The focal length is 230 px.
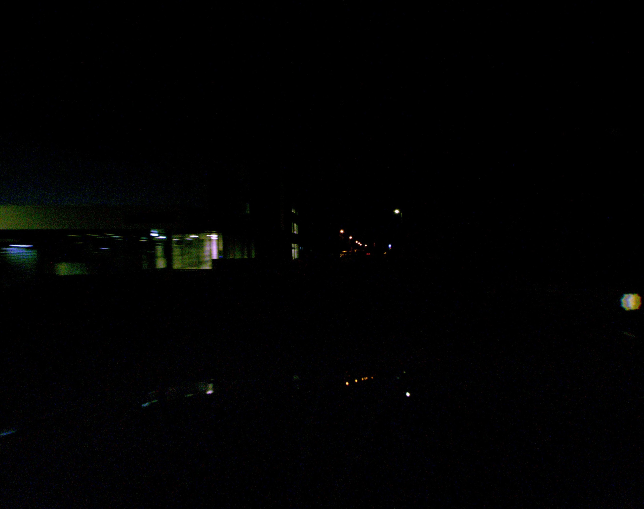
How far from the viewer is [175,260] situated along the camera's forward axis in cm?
1989

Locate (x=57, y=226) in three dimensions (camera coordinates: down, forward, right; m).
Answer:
(-2.05, 15.35, -18.03)

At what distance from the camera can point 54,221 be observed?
603 inches

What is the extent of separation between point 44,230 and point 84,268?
326cm

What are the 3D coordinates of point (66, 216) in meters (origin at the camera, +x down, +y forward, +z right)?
(-2.74, 15.38, -17.48)

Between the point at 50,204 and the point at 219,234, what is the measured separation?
1054 cm

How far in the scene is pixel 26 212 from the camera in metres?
15.1

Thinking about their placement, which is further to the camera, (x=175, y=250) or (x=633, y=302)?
(x=175, y=250)

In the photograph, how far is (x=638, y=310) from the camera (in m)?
6.18

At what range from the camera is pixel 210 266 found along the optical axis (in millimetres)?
19112

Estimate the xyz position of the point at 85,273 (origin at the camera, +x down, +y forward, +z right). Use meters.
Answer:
(1.23, 16.96, -17.87)

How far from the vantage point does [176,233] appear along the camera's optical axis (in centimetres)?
1932

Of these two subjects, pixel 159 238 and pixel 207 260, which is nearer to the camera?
pixel 207 260

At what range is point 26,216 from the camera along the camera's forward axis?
15115 millimetres

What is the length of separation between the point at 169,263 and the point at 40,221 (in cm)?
782

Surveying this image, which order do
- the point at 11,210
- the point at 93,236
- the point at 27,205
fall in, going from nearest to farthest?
the point at 11,210
the point at 27,205
the point at 93,236

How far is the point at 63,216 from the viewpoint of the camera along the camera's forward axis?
15359mm

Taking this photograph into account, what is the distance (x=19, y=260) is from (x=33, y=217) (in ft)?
10.2

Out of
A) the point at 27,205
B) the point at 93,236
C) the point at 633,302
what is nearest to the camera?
the point at 633,302

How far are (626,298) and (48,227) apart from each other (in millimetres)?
29784

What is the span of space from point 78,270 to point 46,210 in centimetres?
446

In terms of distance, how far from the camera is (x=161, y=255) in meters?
20.2
